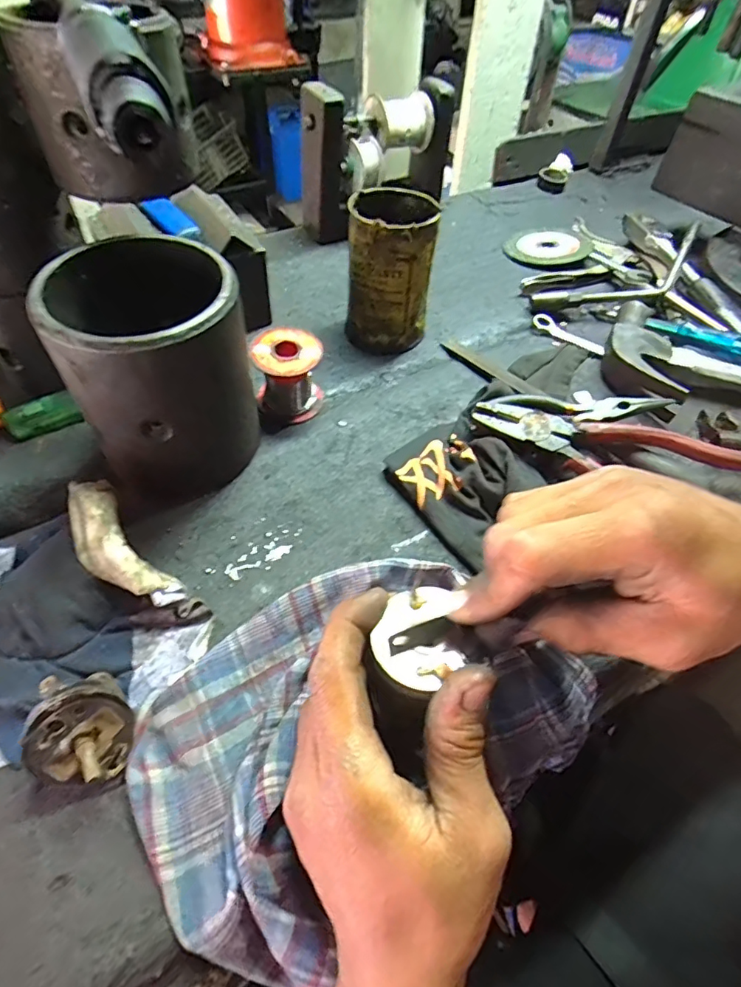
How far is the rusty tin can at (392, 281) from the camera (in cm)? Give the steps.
Edge pixels: (395, 187), (390, 355)
True span ≈ 14.7 cm
Apparent span = √((395 - 390)² + (355 - 187)²) = 168 px
Focal length ≈ 520 px
Depth = focal length · true span / apparent span = 520 · 14.7 / 168 = 45.5 cm
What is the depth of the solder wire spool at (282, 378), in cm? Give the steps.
Edge pixels: (285, 327), (285, 427)
True span ≈ 7.8 cm
Apparent span = 427 - 327 = 100 px
Depth = focal length · true span / apparent span = 520 · 7.8 / 100 = 40.6 cm
